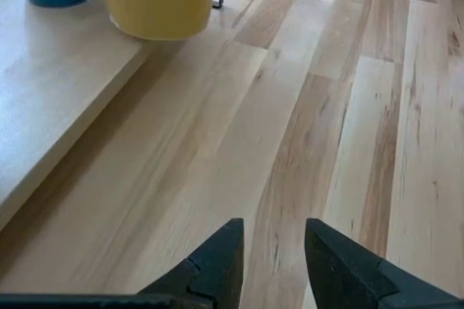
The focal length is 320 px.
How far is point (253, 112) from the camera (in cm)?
26.6
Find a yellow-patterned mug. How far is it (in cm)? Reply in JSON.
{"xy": [150, 18], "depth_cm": 22.0}
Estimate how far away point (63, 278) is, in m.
0.182
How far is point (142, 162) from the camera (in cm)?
23.1
